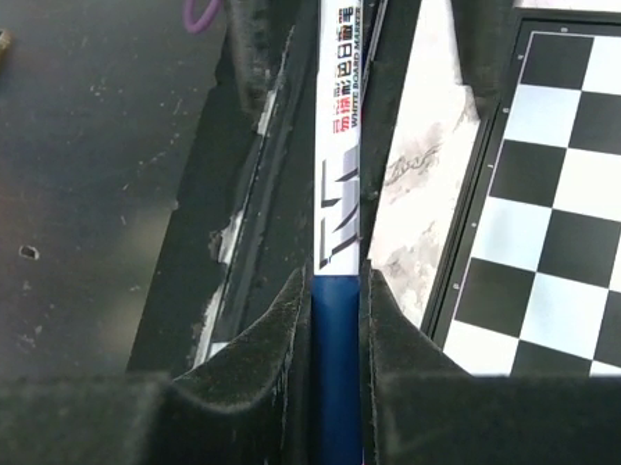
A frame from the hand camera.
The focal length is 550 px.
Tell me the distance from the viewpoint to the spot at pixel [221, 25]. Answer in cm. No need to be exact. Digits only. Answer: 45
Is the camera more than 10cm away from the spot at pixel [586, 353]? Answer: Yes
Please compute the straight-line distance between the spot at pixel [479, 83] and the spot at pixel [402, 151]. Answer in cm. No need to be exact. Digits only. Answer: 24
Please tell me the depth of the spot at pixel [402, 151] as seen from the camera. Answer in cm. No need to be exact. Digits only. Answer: 35
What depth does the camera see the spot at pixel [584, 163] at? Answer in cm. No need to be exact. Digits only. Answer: 28
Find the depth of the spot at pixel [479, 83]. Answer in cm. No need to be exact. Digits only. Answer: 11
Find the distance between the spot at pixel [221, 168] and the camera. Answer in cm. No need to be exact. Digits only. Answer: 41
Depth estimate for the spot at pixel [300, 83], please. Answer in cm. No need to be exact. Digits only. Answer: 40
